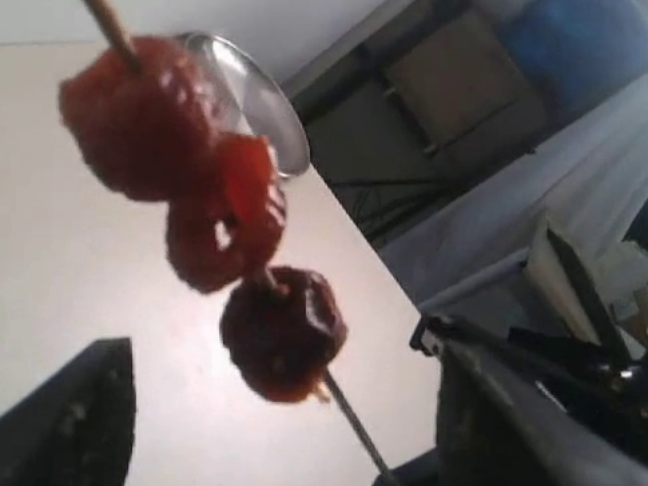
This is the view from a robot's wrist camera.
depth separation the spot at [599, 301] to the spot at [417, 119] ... 1.83 meters
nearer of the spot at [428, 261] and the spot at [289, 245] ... the spot at [289, 245]
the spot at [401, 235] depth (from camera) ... 2.32 meters
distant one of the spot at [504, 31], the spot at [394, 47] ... the spot at [504, 31]
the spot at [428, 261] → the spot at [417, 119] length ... 1.64 meters
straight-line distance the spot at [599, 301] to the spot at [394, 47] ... 0.97 meters
